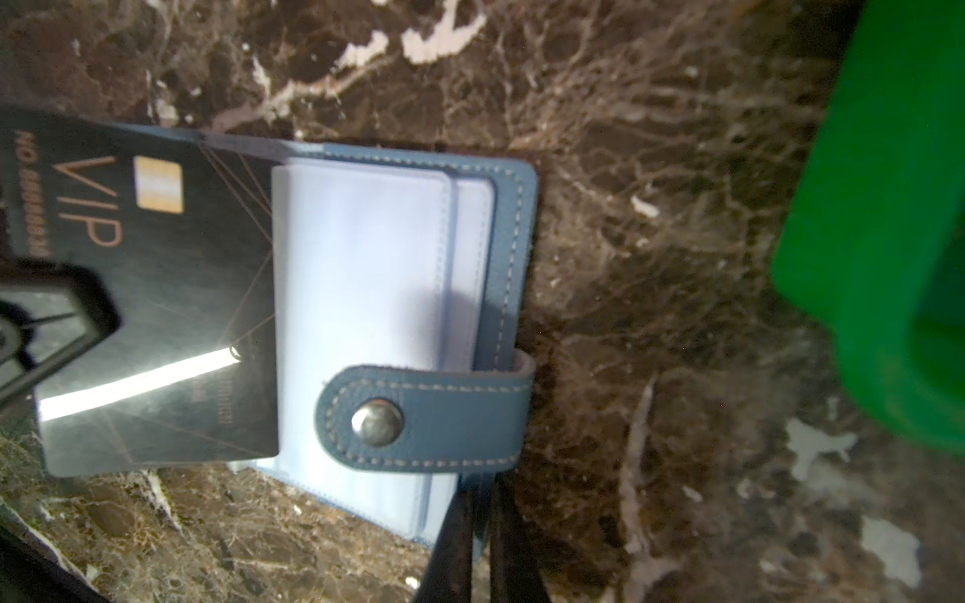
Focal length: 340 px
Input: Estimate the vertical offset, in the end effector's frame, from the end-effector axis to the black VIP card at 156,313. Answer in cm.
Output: 4.8cm up
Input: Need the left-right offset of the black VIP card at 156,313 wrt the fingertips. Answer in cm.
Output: 8.4cm to the left
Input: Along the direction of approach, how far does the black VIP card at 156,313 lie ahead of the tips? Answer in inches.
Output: 0.7in
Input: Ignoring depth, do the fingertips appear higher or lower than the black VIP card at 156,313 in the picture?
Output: lower
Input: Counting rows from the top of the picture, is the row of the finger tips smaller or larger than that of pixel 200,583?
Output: smaller
